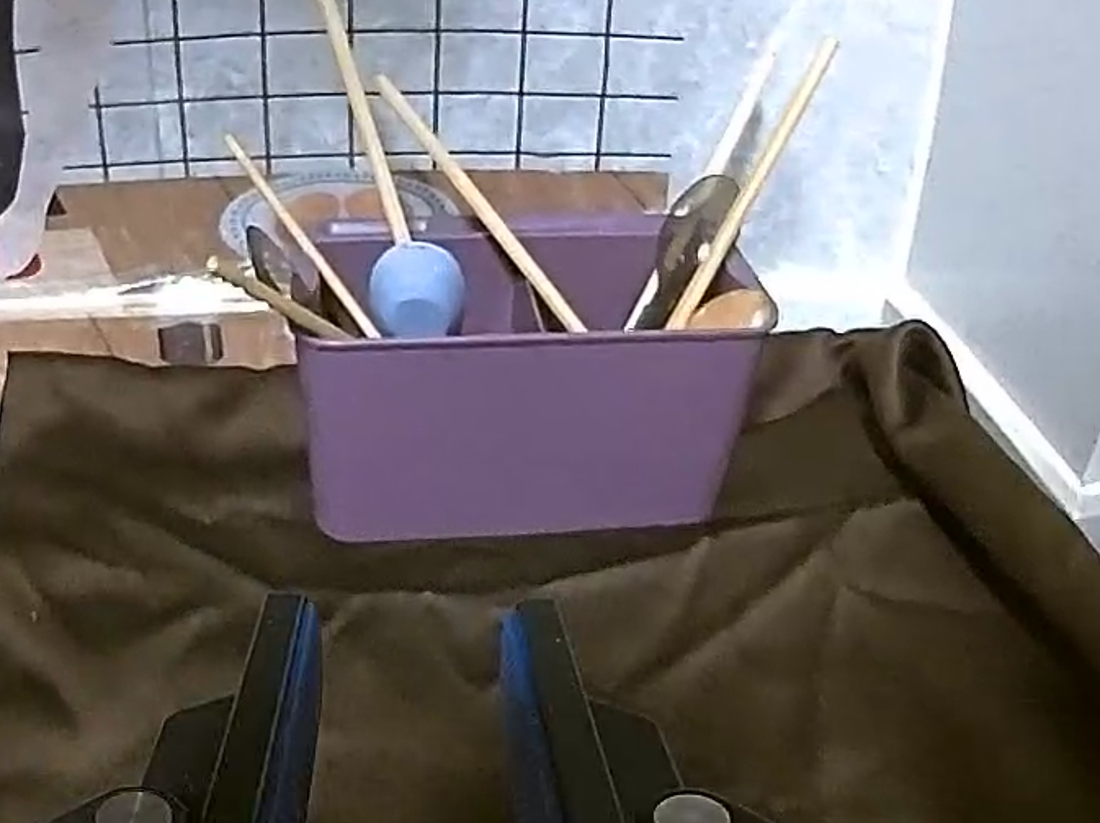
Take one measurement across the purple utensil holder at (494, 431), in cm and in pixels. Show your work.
Actual size ≈ 17.9 cm
Edges: (302, 392), (755, 361)
Size in pixels = sqrt((755 - 302)^2 + (392 - 361)^2) = 454 px
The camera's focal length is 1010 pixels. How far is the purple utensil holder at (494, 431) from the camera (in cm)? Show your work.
Depth = focal length * actual size / size in pixels = 1010 * 17.9 / 454 = 39.8 cm
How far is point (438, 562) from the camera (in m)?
0.407
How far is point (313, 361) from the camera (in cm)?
37.6
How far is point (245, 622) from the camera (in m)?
0.374
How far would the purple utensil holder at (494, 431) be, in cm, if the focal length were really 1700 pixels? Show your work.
Depth = focal length * actual size / size in pixels = 1700 * 17.9 / 454 = 67.0 cm
